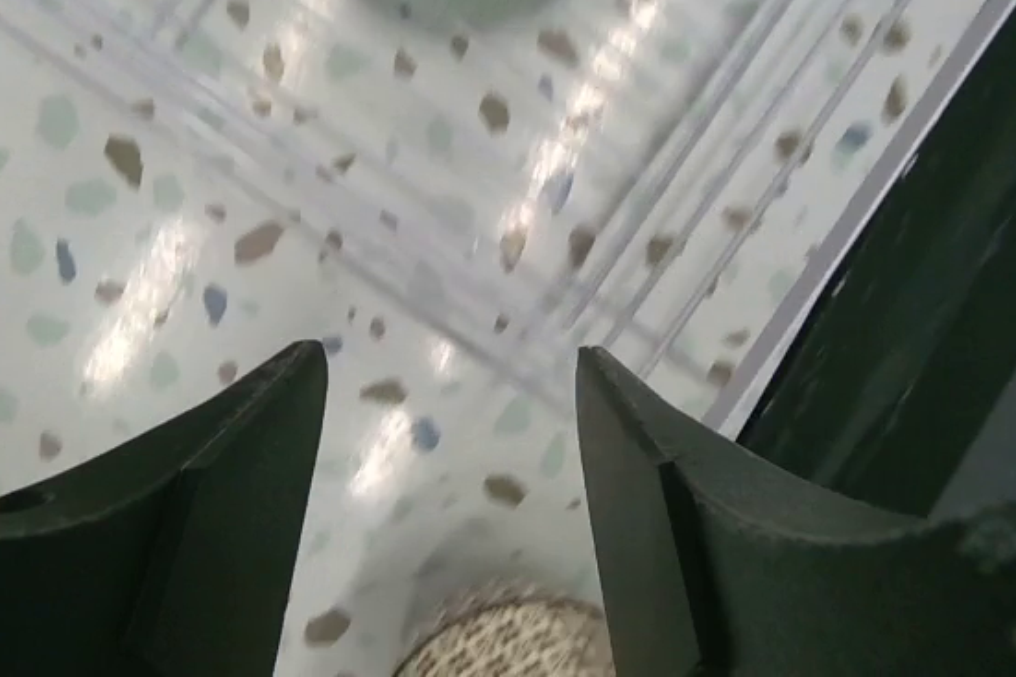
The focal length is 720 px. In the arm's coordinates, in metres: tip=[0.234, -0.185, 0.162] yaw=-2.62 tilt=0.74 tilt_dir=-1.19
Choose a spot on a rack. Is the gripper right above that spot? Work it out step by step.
Rack: pixel (441, 253)
Where the gripper would land: (413, 256)
Error right in the image ≈ 0.012 m
Error up in the image ≈ 0.001 m
Image right, in the arm's axes = (cos(yaw), sin(yaw)) = (cos(-2.62), sin(-2.62)) = (-0.867, -0.498)
Image up, in the arm's axes = (-sin(yaw), cos(yaw)) = (0.498, -0.867)
Move = error right × image right + error up × image up = 0.012 × (-0.867, -0.498) + 0.001 × (0.498, -0.867) = (-0.010, -0.007) m
Goal = tip + move = (0.234, -0.185) + (-0.010, -0.007) = (0.224, -0.192) m
Length of the move = √((-0.010)² + (-0.007)²) = 0.012 m
Lined up (within 0.02 m)? 0.012 < 0.02, so yes
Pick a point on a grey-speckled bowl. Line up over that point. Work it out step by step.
Grey-speckled bowl: pixel (506, 637)
Where the gripper would land: (413, 256)
Error right in the image ≈ 0.032 m
Error up in the image ≈ -0.139 m
Image right, in the arm's axes = (cos(yaw), sin(yaw)) = (cos(-2.62), sin(-2.62)) = (-0.867, -0.498)
Image up, in the arm's axes = (-sin(yaw), cos(yaw)) = (0.498, -0.867)
Move = error right × image right + error up × image up = 0.032 × (-0.867, -0.498) + (-0.139) × (0.498, -0.867) = (-0.097, 0.105) m
Goal = tip + move = (0.234, -0.185) + (-0.097, 0.105) = (0.137, -0.080) m
Length of the move = √((-0.097)² + 0.105²) = 0.143 m
Already lined up (within 0.02 m)? 0.143 ≥ 0.02, so no
